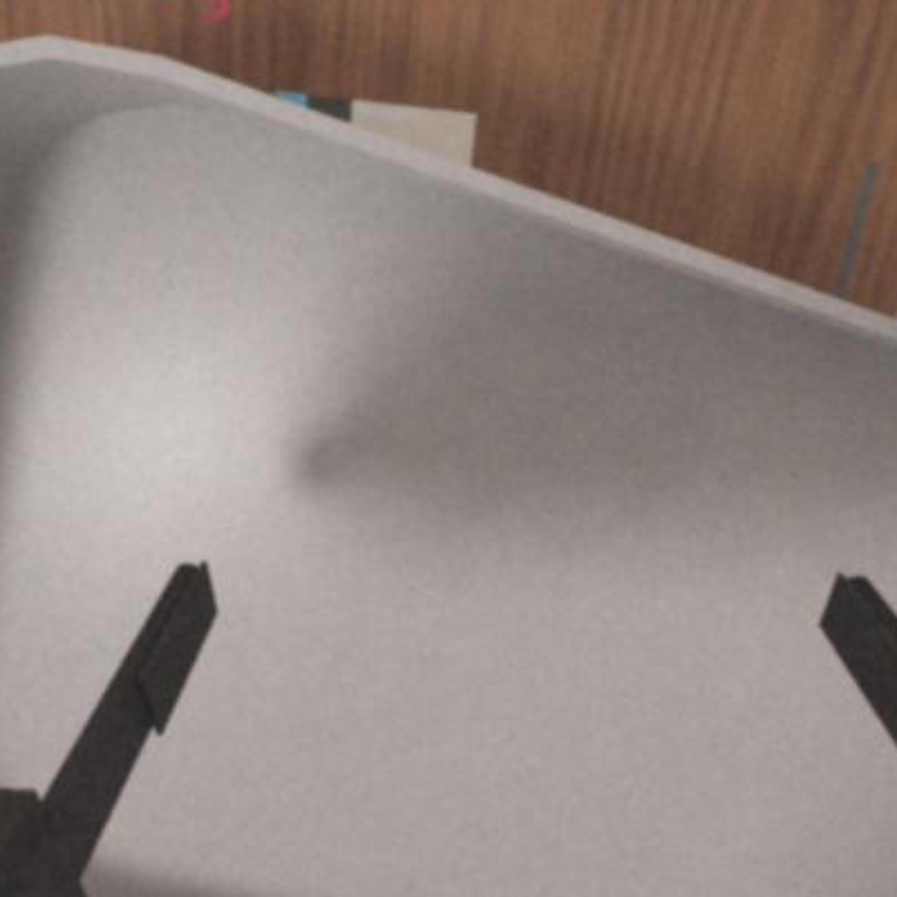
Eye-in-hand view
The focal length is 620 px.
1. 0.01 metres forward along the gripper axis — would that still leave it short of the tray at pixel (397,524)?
yep
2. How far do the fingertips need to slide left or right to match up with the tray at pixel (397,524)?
2.3 centimetres left
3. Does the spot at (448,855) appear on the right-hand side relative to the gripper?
nope
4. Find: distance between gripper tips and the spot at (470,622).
about 4.0 centimetres
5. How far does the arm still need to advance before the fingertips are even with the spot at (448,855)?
about 0.9 centimetres
